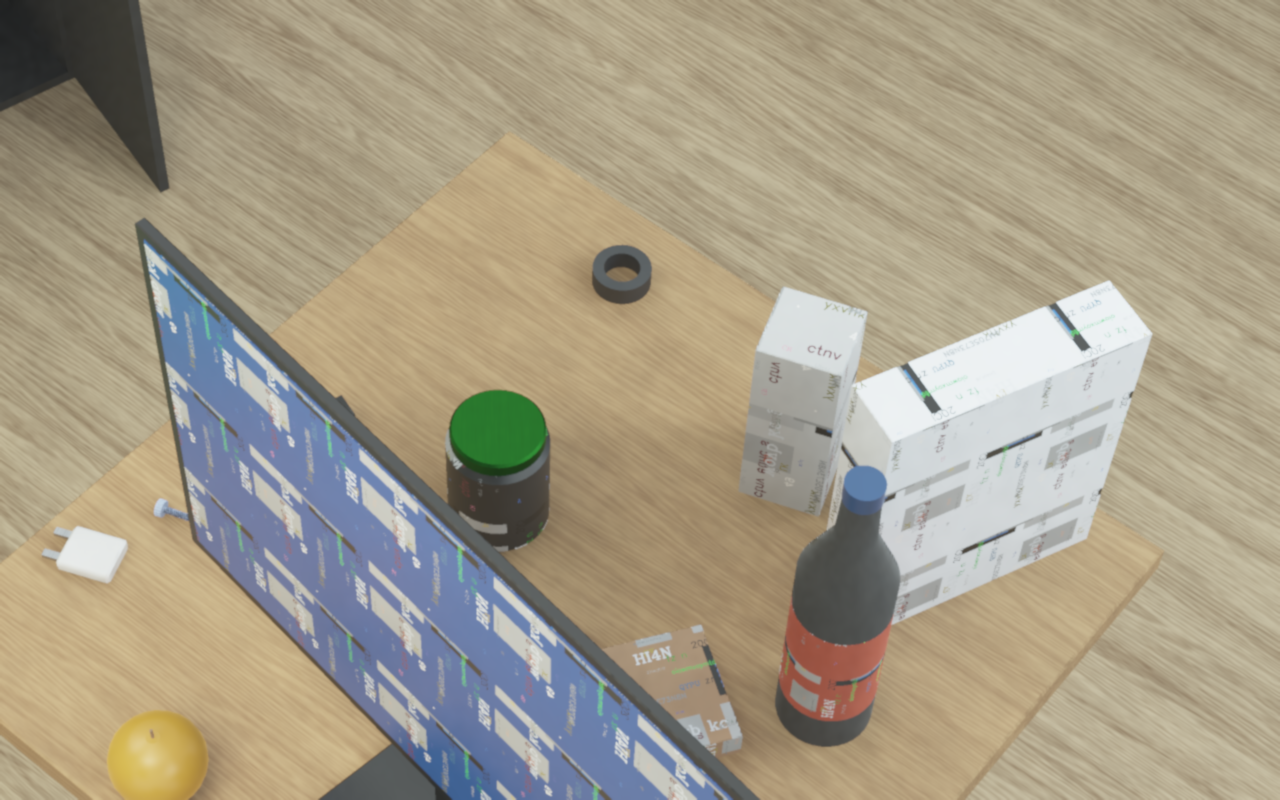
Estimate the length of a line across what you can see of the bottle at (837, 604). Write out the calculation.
True size ≈ 7.5 cm
Endpoints: (791, 597), (893, 614)
Size in the image = √((893 - 791)² + (614 - 597)²) = 103 px
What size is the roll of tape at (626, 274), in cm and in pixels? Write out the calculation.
True size ≈ 5.1 cm
Endpoints: (592, 274), (651, 274)
Size in the image = 651 - 592 = 59 px
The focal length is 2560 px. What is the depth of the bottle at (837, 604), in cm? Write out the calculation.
Distance = focal length · true size / size in the image = 2560 · 7.5 / 103 = 186.4 cm
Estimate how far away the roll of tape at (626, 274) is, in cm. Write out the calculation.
Distance = focal length · true size / size in the image = 2560 · 5.1 / 59 = 221.3 cm
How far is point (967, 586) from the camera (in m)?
2.055
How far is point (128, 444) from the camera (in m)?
3.214
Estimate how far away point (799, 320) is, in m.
1.978
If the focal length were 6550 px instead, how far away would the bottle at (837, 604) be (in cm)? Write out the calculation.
Distance = focal length · true size / size in the image = 6550 · 7.5 / 103 = 476.9 cm
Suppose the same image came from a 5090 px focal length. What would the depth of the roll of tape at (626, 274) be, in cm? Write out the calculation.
Distance = focal length · true size / size in the image = 5090 · 5.1 / 59 = 440.0 cm
